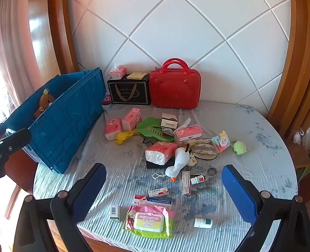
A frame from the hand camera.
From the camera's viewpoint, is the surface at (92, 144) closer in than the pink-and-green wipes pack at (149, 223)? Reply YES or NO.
NO
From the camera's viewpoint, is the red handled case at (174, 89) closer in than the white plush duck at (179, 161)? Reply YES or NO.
NO
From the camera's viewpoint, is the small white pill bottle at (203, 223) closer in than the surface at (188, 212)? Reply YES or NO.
YES
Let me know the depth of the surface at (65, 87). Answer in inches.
approx. 33 inches
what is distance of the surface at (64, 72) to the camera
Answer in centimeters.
approx. 87 centimeters
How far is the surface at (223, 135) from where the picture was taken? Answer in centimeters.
approx. 58 centimeters
